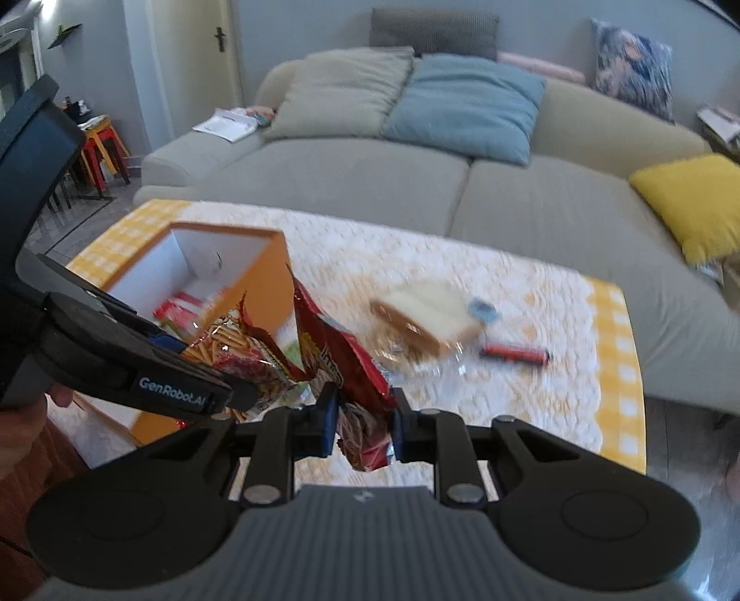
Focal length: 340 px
Prompt: Where in the image do you see a dark red snack bag, and how far from the camera (in centimetres)?
Response: [343, 356], 12.8 cm

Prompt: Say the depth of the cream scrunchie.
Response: I can't find the cream scrunchie in this picture.

Prompt: Point to the grey sofa, then give the depth in centimetres.
Response: [370, 181], 76.9 cm

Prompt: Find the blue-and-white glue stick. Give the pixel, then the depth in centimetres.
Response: I can't find the blue-and-white glue stick in this picture.

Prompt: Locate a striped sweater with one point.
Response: I don't see any striped sweater in this image.

Prompt: Check: the point at [230, 374] nearer than 10 cm to camera? Reply YES or NO.
Response: NO

Prompt: How far off is the red sausage stick from whoever took this picture?
Response: 38.6 cm

